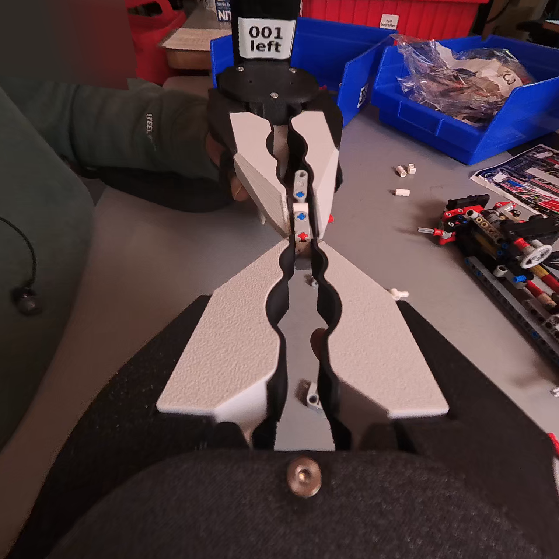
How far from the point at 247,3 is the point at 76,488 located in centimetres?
24.6

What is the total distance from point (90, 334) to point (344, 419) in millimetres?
220

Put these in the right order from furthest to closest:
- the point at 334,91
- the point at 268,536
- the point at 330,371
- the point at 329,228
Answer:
the point at 334,91 > the point at 329,228 > the point at 330,371 > the point at 268,536

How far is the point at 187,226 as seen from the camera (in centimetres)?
31.3

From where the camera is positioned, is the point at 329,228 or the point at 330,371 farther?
the point at 329,228

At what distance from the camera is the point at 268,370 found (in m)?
0.07

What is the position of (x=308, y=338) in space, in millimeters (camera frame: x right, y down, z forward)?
(23, 44, 225)

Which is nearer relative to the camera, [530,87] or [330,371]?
[330,371]

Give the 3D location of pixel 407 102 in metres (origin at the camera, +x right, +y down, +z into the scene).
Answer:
(0.190, -0.261, 0.411)

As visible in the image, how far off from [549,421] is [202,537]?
23.5 cm

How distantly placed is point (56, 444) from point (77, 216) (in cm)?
18.8

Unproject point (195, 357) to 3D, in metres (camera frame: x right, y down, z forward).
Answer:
(-0.021, 0.019, 0.078)

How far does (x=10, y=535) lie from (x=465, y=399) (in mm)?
219

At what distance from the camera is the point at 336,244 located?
29.2cm

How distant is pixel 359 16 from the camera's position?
62.2 cm

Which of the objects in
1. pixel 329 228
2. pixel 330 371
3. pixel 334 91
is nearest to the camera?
pixel 330 371

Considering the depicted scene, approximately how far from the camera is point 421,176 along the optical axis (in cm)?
37.4

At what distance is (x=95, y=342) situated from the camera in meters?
0.23

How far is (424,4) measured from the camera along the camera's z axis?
1.985ft

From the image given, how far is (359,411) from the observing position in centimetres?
6.9

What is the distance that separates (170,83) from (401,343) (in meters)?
0.71

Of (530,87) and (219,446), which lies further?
(530,87)

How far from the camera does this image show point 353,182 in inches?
14.39
